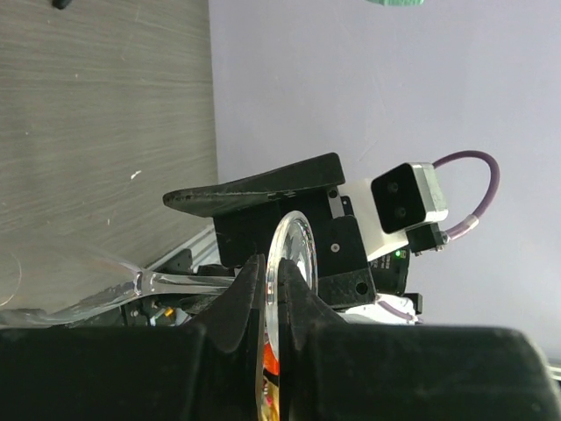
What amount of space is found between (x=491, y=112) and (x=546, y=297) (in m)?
0.40

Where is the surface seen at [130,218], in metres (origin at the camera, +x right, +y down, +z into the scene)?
(-0.231, 0.013, 0.577)

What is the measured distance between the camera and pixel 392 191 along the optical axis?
0.875 ft

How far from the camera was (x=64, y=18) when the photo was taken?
438 mm

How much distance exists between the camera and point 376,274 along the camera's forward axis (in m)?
0.33

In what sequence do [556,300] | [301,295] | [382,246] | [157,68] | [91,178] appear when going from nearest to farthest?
[301,295], [382,246], [91,178], [157,68], [556,300]

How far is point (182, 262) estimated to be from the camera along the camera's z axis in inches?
28.27

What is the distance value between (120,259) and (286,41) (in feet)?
1.74

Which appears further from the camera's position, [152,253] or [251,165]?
[251,165]

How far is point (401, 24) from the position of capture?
2.322 ft

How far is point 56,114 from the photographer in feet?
1.44

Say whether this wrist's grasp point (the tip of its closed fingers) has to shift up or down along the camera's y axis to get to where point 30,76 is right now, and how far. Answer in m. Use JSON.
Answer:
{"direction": "up", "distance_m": 0.163}

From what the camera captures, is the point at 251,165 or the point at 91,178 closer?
the point at 91,178

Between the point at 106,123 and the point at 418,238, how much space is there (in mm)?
443

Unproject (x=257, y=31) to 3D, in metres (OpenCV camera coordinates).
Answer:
(-0.048, -0.370, 0.778)

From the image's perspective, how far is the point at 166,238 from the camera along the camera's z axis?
0.67m

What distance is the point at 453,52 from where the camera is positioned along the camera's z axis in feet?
2.29

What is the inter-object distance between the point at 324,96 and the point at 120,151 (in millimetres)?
425

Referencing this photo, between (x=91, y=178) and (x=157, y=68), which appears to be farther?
(x=157, y=68)

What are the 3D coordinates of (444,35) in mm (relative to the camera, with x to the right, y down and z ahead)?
(301, -320, 694)

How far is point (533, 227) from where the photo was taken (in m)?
0.74

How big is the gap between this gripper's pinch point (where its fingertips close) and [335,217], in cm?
11.9

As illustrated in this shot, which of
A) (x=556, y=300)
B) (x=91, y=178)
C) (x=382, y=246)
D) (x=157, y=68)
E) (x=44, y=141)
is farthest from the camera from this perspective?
(x=556, y=300)

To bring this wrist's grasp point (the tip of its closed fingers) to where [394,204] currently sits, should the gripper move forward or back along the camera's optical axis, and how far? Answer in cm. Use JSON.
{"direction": "forward", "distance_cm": 11.7}

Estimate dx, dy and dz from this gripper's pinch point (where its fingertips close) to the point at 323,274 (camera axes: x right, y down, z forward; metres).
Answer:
(0.033, 0.023, 0.097)

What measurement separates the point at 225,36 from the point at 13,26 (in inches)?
18.84

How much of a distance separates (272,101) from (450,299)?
57.8 cm
